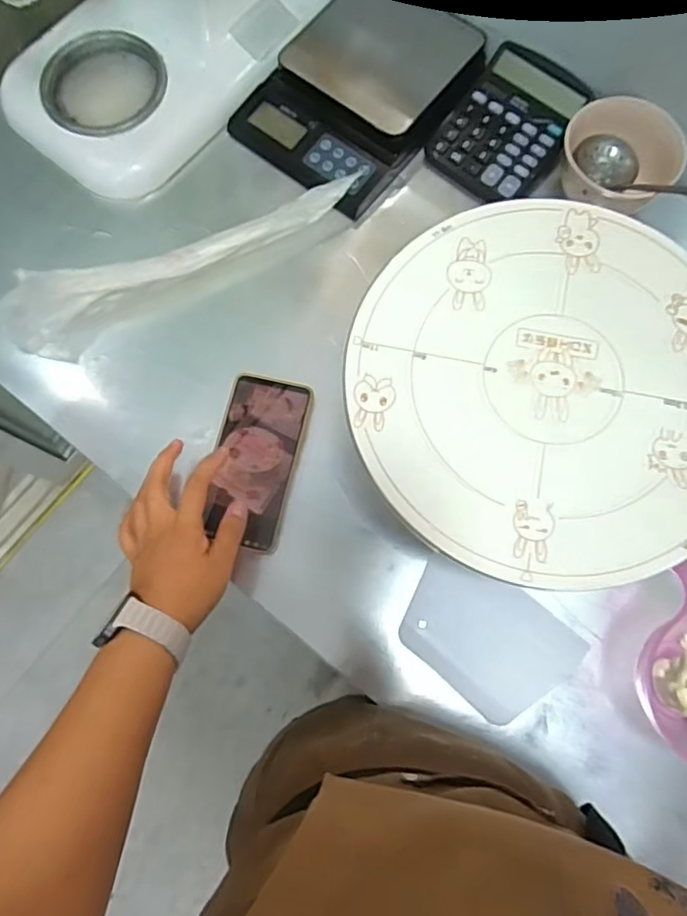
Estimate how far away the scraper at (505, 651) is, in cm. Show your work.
Edges: (425, 565), (562, 683)
Real size ≈ 15.6 cm
Size in the image = sqrt((562 - 425)^2 + (683 - 565)^2) = 181 px
Focal length ≈ 590 px
Depth = focal length * real size / size in the image = 590 * 15.6 / 181 = 50.9 cm
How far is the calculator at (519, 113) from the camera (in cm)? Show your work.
Edges: (556, 63), (465, 192)
Real size ≈ 16.5 cm
Size in the image = sqrt((556 - 465)^2 + (192 - 63)^2) = 158 px
Depth = focal length * real size / size in the image = 590 * 16.5 / 158 = 61.6 cm
